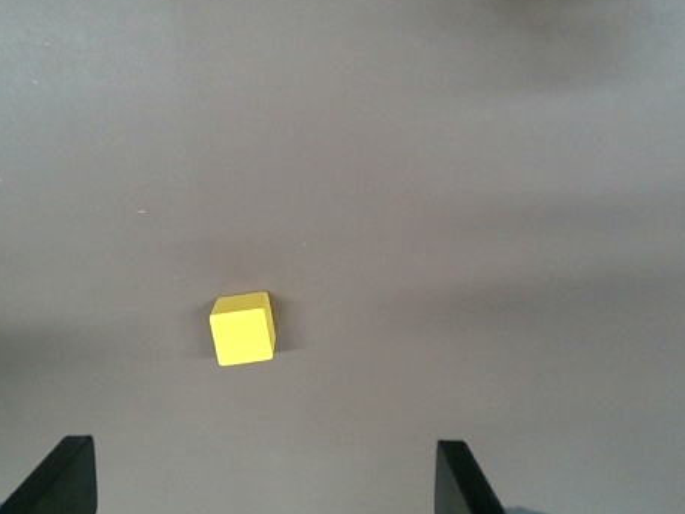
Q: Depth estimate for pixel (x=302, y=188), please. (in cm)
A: The camera is 52.6 centimeters from pixel (x=302, y=188).
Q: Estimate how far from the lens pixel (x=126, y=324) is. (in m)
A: Roughly 0.553 meters from the viewpoint.
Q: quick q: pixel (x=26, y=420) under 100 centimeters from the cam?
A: yes
